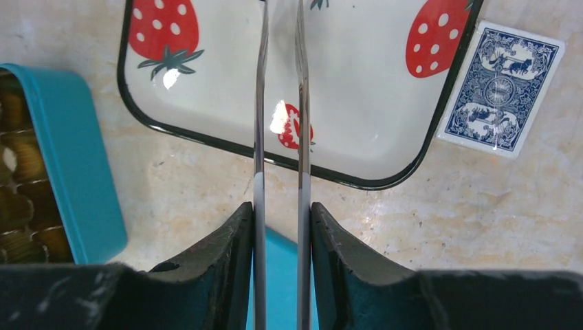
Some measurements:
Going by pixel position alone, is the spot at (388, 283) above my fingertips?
no

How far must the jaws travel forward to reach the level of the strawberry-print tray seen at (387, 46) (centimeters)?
14.6 centimeters

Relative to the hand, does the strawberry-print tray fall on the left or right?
right

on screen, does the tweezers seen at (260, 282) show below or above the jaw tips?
below

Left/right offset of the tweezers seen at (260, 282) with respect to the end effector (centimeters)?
1.0 centimeters to the left

